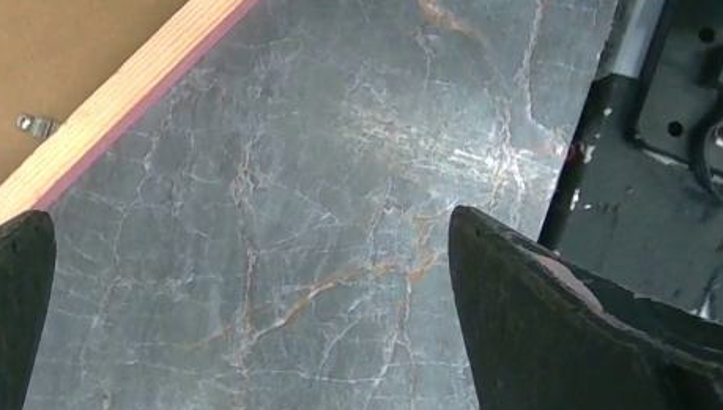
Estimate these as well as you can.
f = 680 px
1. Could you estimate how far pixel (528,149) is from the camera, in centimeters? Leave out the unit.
29.1
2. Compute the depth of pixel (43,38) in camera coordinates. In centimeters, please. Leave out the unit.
27.1
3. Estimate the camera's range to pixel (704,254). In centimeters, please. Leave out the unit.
29.5
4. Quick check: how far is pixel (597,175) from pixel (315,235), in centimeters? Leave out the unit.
11.7
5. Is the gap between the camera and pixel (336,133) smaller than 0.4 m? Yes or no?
yes
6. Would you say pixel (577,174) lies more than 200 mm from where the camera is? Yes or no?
yes
